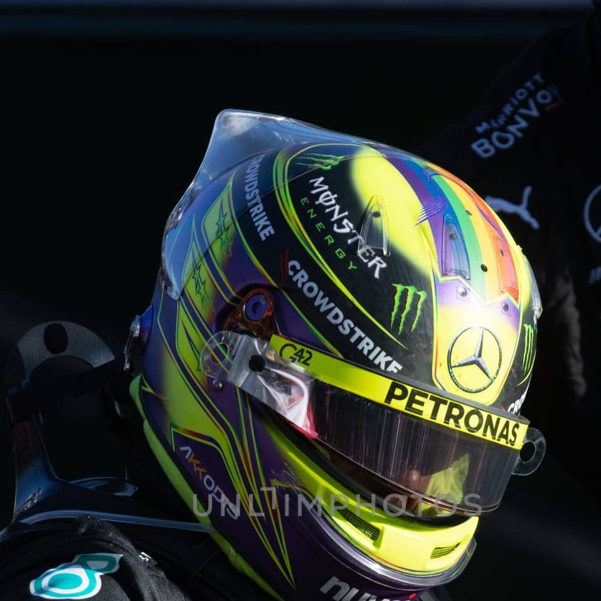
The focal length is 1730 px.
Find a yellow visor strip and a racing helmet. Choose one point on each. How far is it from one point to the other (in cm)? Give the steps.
Yellow visor strip: pixel (404, 396), depth ~ 97.0 cm
Racing helmet: pixel (337, 366), depth ~ 97.5 cm
Gap in the image plane ~ 4.1 cm
Depth gap = 97.5 - 97.0 = 0.5 cm
Straight-line distance = sqrt(gap in the image plane**2 + depth gap**2) = sqrt(4.1**2 + 0.5**2) = 4.1 cm
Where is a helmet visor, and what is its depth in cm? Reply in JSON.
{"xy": [378, 424], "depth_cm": 97.0}
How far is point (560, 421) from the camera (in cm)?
133.8
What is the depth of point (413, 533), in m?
1.006
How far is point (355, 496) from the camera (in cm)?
99.0
